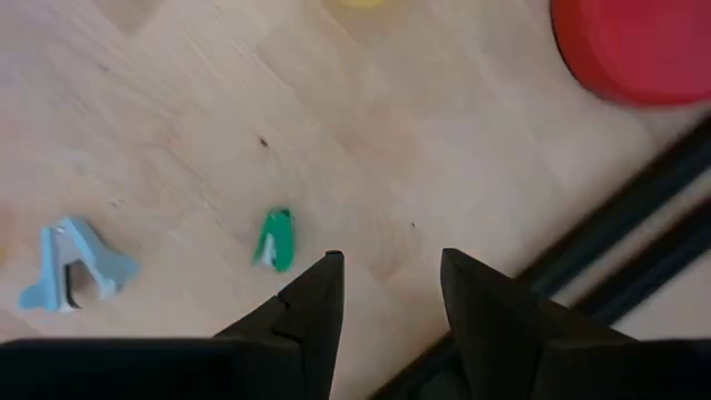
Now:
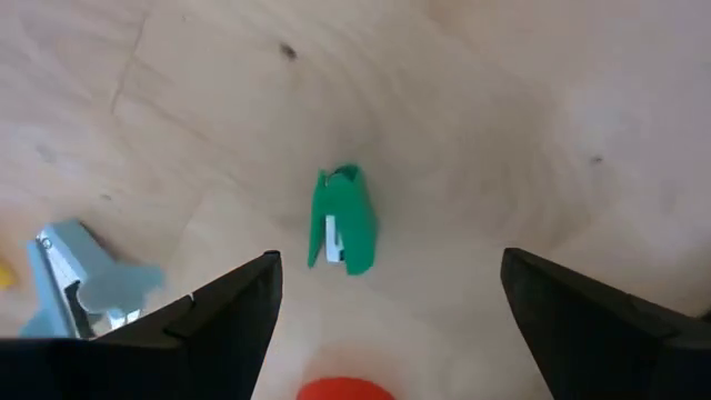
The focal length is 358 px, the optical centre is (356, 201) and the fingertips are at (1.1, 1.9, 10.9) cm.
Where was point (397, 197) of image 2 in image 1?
[309, 231]
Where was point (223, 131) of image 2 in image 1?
[213, 177]
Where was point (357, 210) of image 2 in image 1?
[287, 234]
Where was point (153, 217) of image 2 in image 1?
[146, 222]
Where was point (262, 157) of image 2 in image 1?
[233, 195]
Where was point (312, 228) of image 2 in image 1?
[258, 242]
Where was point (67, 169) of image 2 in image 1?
[91, 182]
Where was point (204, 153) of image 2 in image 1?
[196, 187]
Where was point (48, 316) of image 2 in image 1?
[45, 283]
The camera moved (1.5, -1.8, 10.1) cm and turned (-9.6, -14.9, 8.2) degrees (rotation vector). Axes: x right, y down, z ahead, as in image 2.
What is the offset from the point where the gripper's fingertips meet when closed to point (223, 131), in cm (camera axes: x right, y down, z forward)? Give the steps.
In image 1: (213, 177)
Lens distortion: small
Without the rotation = (213, 177) rotated by (9.6, 14.9, -8.2) degrees = (305, 133)
Parallax in x = 305 - 223 = 82 px
Pixels from centre = 305 - 356 = -51 px
Depth = (focal length · move right - pixels from centre · move ahead) / parallax = (358 · 1.5 - (-51) · 10.1) / 82 = (537 - (-515.1)) / 82 = 1052.1 / 82 = 12.8 cm
Right of the camera = (x - centre x) · depth / focal length = (223 - 356) · 12.8 / 358 = -4.8 cm
Down from the camera = (y - centre y) · depth / focal length = (131 - 201) · 12.8 / 358 = -2.5 cm
Offset = (right, down, depth) - fingertips = (-4.8, -2.5, 12.8) - (1.1, 1.9, 10.9) = (-5.9, -4.4, 1.9) cm
Between the fingers? no
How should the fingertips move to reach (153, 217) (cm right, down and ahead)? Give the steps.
In image 1: (146, 222)
Lens distortion: small
Without the rotation = (146, 222) rotated by (9.6, 14.9, -8.2) degrees = (257, 183)
Parallax in x = 257 - 153 = 104 px
Pixels from centre = 257 - 356 = -99 px
Depth = (focal length · move right - pixels from centre · move ahead) / parallax = (358 · 1.5 - (-99) · 10.1) / 104 = (537 - (-999.9)) / 104 = 1536.9 / 104 = 14.8 cm
Right of the camera = (x - centre x) · depth / focal length = (153 - 356) · 14.8 / 358 = -8.4 cm
Down from the camera = (y - centre y) · depth / focal length = (217 - 201) · 14.8 / 358 = 0.7 cm
Offset = (right, down, depth) - fingertips = (-8.4, 0.7, 14.8) - (1.1, 1.9, 10.9) = (-9.5, -1.2, 3.9) cm
Between the fingers? no
